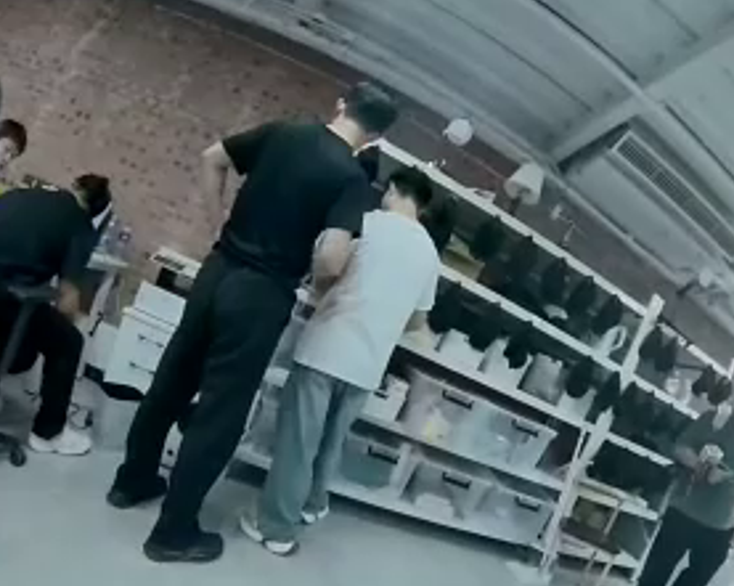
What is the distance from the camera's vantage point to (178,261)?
2441 millimetres

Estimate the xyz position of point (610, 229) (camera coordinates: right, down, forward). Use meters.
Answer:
(1.820, -0.592, 2.786)

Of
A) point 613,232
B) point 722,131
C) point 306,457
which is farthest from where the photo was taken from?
point 613,232

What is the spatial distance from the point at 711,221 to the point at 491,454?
2.211m

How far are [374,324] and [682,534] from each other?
6.256ft

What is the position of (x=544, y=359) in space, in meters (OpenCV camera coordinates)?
(1.016, 0.360, 2.161)

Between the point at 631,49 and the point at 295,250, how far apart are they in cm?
200.6

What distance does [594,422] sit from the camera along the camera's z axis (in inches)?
84.33

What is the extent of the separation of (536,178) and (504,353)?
1055mm

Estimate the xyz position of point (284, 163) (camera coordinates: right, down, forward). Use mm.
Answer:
(-267, -411, 1363)

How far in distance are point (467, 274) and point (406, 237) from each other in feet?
2.211

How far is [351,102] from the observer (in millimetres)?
1475

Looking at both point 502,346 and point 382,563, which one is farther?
point 502,346

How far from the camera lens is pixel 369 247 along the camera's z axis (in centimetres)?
160.5

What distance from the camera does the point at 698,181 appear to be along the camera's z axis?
214.8cm

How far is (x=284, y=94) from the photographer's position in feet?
9.604

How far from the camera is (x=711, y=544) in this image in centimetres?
124.6

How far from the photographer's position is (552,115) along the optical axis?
2.694m

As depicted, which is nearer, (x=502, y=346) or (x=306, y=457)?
(x=306, y=457)

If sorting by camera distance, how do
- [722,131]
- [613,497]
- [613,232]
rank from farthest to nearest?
[613,232]
[613,497]
[722,131]

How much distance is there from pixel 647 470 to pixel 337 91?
3.479 meters

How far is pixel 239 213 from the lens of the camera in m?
1.418
